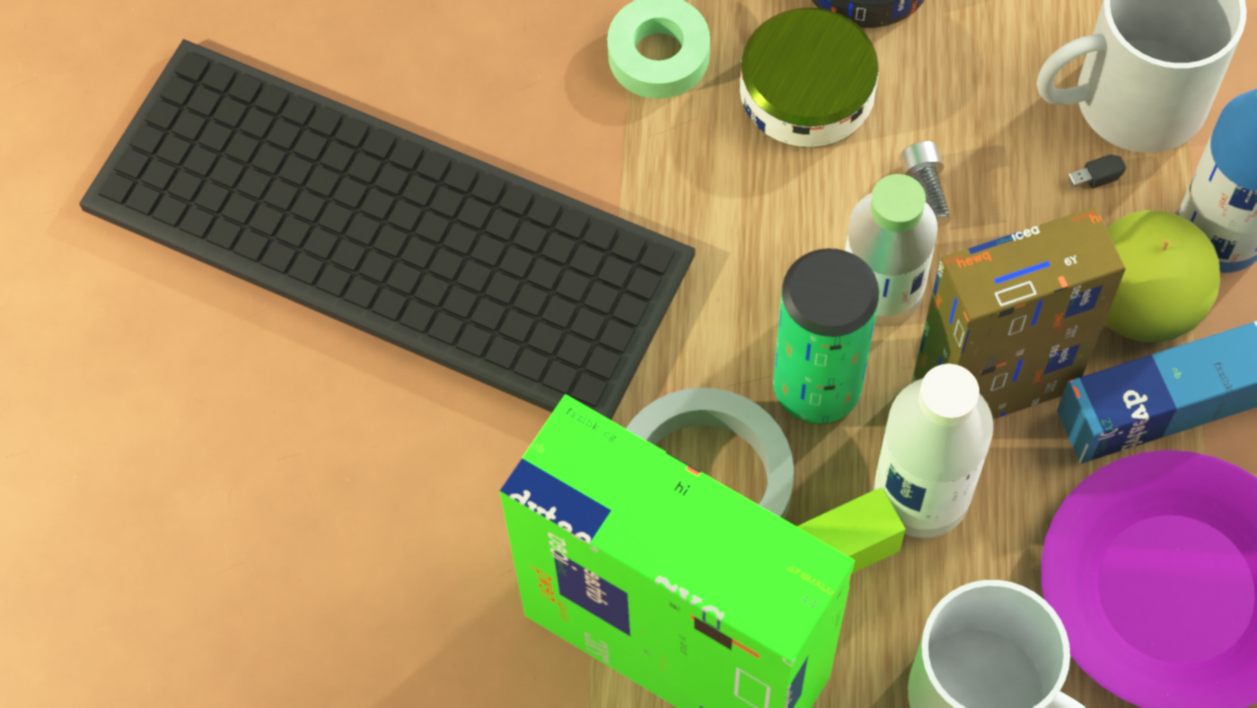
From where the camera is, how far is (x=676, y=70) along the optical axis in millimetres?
1439

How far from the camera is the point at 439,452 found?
4.458ft

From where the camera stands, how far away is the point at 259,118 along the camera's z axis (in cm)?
143.3

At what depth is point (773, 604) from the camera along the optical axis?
3.617ft

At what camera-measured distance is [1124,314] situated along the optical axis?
4.371 ft

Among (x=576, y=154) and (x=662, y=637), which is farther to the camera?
(x=576, y=154)

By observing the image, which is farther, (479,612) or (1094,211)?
(479,612)

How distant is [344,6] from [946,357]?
1.558 feet

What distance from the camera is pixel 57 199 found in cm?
143.3

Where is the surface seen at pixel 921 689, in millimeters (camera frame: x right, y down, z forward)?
(158, 181, 1241)

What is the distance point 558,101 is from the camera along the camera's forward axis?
145.4 centimetres

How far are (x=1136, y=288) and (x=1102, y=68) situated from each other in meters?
0.148

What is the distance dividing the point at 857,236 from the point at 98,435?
46.4cm

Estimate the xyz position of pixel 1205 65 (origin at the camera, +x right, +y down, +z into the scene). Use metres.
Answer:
(0.336, -0.168, 1.339)

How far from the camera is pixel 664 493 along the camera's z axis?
1.126m

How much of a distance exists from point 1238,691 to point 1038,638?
11.7 centimetres

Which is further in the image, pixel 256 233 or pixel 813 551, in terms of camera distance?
pixel 256 233

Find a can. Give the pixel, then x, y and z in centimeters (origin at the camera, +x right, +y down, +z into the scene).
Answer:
[824,334], at (10.6, -1.0, 124.1)
